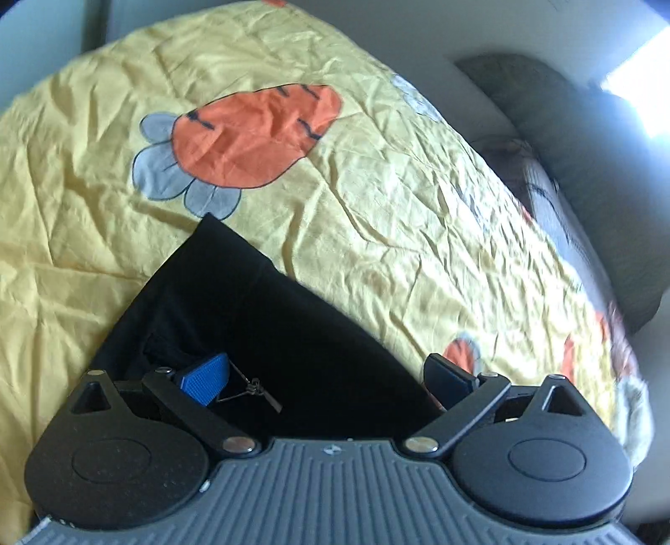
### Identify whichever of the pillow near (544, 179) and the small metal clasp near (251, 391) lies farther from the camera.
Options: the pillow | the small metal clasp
the pillow

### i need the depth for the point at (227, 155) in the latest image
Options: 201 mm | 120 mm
201 mm

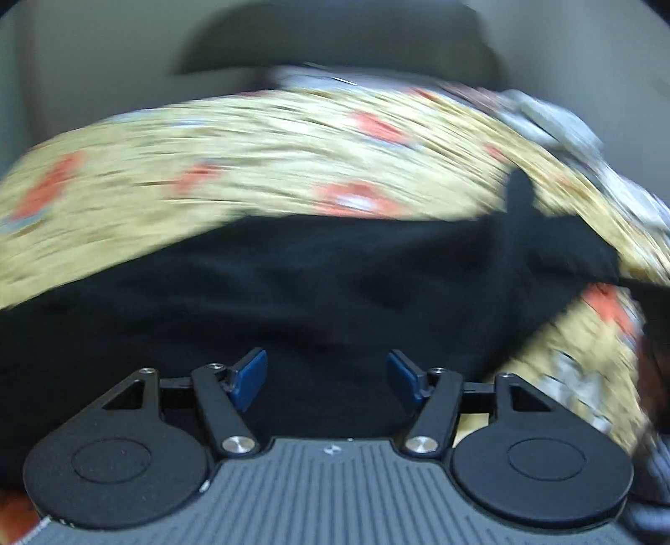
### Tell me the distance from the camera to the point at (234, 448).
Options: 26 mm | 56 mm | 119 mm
56 mm

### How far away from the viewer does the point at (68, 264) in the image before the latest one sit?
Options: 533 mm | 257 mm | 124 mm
124 mm

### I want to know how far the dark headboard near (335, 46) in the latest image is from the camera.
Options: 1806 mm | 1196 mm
1196 mm

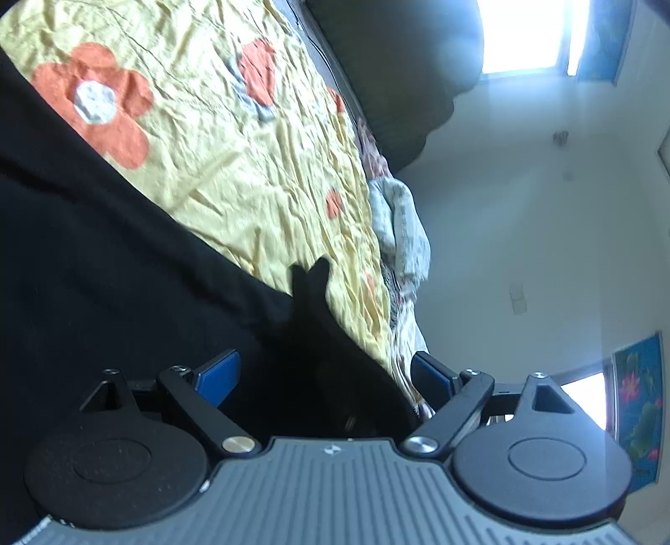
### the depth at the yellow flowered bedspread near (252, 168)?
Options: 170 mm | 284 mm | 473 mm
284 mm

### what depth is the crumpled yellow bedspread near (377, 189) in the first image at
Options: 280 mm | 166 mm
280 mm

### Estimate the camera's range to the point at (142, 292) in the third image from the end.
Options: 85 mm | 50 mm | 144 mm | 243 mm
144 mm

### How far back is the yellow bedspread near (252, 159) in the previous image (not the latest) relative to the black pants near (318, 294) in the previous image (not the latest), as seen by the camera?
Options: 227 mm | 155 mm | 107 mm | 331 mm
155 mm

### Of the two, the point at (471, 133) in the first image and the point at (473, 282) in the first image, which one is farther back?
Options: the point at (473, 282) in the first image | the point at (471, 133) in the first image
the point at (471, 133) in the first image

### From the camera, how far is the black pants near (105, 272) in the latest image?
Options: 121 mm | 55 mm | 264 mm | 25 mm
121 mm

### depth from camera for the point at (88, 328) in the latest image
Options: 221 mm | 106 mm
106 mm

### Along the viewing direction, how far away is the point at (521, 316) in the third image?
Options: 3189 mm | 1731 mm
1731 mm

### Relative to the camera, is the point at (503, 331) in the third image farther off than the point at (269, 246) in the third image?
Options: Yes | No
Yes

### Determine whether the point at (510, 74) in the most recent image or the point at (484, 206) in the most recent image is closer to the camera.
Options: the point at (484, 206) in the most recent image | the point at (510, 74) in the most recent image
the point at (510, 74) in the most recent image

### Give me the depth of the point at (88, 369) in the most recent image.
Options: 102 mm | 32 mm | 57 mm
102 mm

